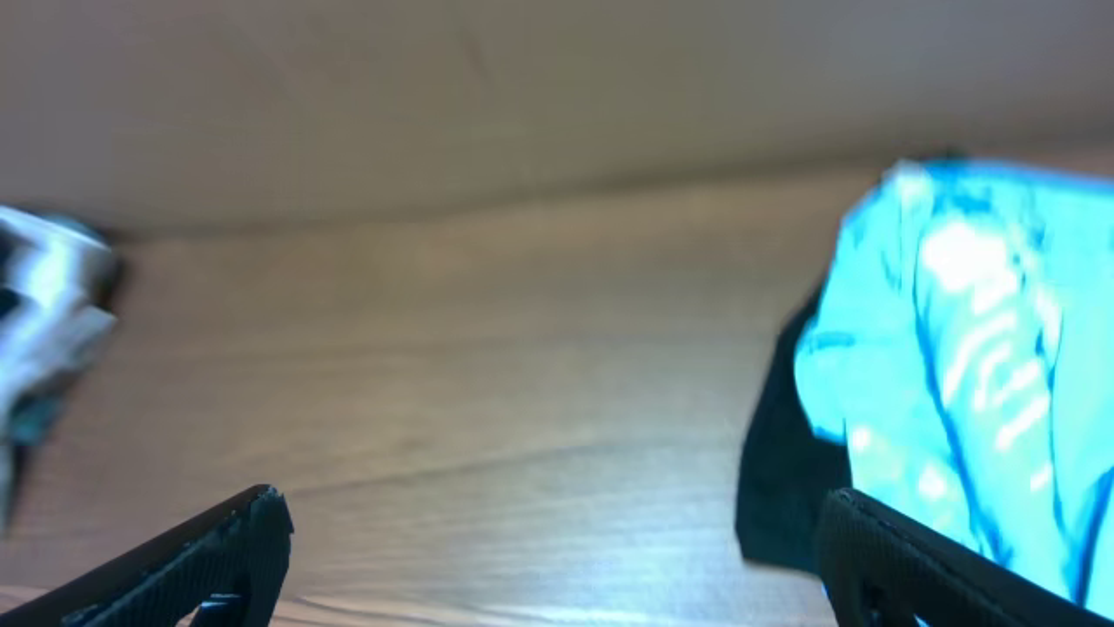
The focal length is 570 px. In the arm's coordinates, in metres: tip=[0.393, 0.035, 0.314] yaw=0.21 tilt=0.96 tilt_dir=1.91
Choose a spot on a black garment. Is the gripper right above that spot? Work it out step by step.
Black garment: at (794, 467)
Spot straight below the gripper: (640, 605)
Error right in the picture ≈ 0.112 m
Error up in the picture ≈ 0.085 m
Picture right, in the arm's axes = (cos(yaw), sin(yaw)) = (cos(0.21), sin(0.21)) = (0.978, 0.208)
Picture up, in the arm's axes = (-sin(yaw), cos(yaw)) = (-0.208, 0.978)
Move = error right × picture right + error up × picture up = 0.112 × (0.978, 0.208) + 0.085 × (-0.208, 0.978) = (0.092, 0.106) m
Goal = tip + move = (0.393, 0.035) + (0.092, 0.106) = (0.485, 0.141) m
Length of the move = √(0.092² + 0.106²) = 0.140 m
Lined up (within 0.02 m)? 0.140 ≥ 0.02, so no
